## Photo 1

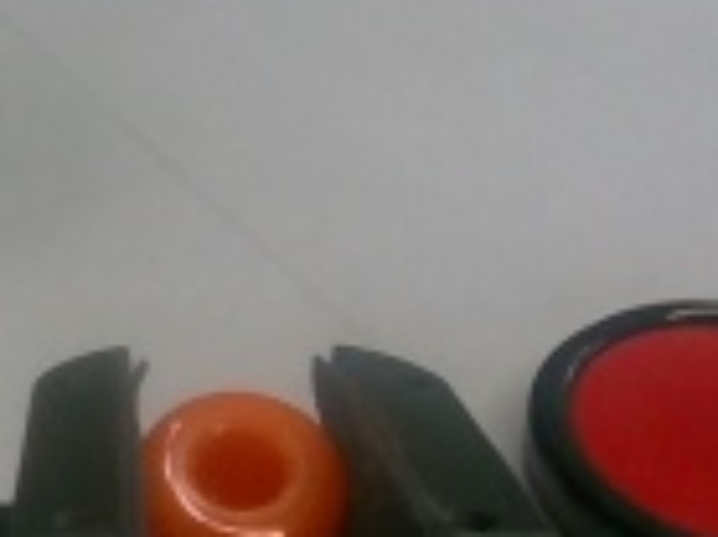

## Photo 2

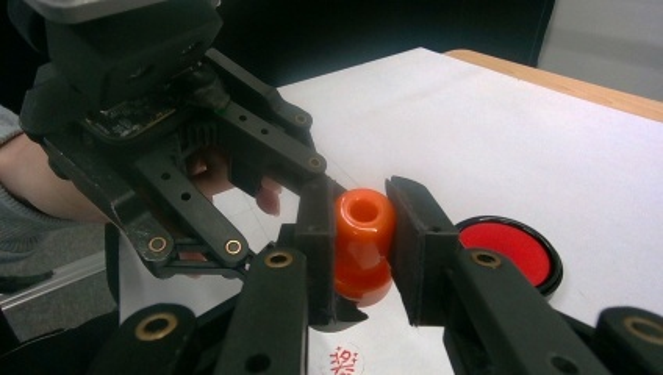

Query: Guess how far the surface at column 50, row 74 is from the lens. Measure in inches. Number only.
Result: 4.5
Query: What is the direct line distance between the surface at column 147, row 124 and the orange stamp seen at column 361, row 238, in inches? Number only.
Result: 3.2
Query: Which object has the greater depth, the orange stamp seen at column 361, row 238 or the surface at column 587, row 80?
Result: surface at column 587, row 80
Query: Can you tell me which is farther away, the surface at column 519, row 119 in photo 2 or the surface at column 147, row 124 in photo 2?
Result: surface at column 519, row 119 in photo 2
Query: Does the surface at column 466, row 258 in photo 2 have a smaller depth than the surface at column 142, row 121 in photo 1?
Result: yes
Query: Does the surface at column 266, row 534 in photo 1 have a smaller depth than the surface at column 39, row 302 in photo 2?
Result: yes
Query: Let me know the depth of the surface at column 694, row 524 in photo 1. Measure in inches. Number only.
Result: 7.5
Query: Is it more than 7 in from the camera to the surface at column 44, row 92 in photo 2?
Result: no
